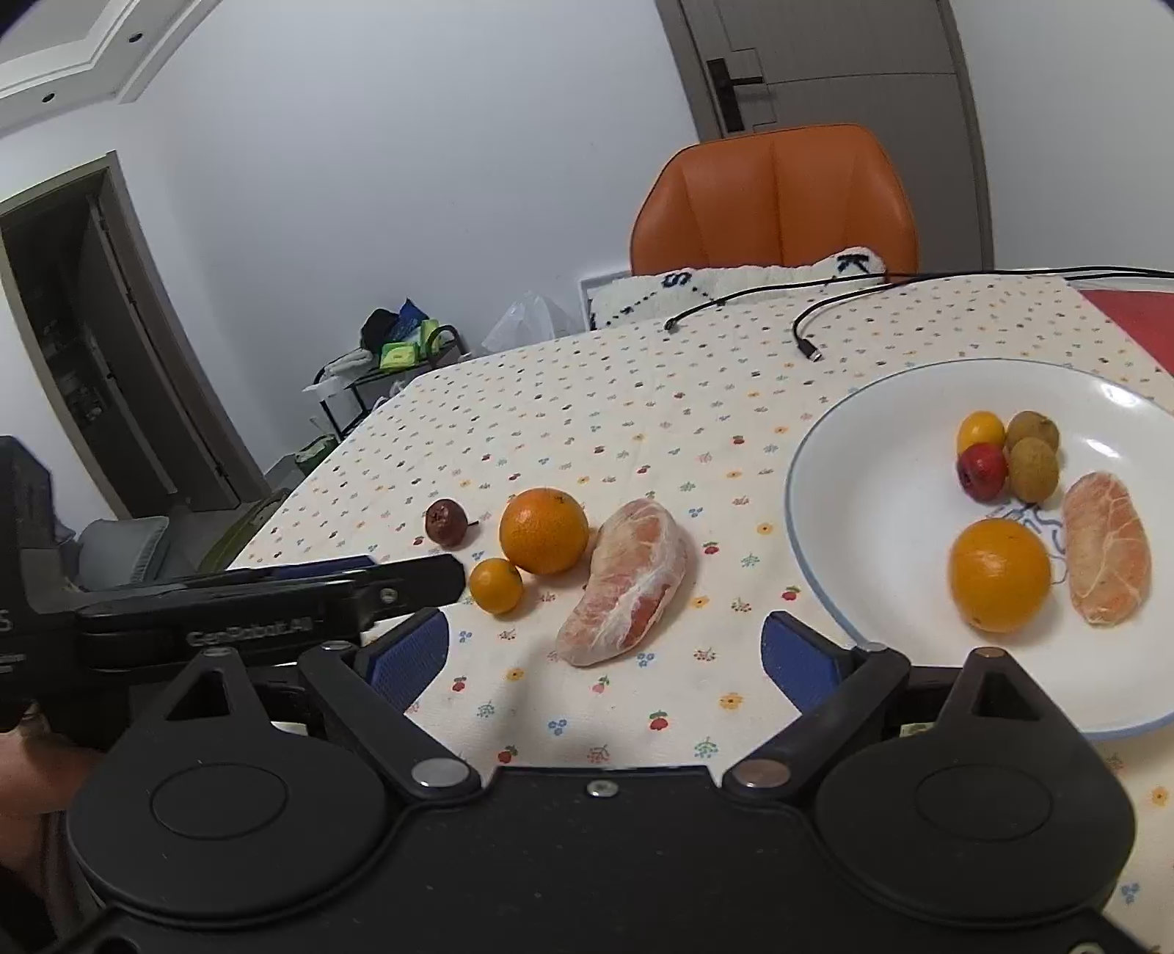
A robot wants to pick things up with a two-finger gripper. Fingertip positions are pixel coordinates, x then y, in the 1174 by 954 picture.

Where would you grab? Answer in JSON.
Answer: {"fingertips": [[426, 555], [475, 511]]}

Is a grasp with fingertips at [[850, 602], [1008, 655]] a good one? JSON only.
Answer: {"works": false, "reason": "finger_hits_object"}

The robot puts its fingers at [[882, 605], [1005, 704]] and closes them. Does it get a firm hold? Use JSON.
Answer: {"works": false, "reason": "misses"}

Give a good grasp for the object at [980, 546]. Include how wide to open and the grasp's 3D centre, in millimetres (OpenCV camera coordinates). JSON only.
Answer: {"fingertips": [[916, 579], [1066, 622]], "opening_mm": 62, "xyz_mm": [135, 41, 152]}

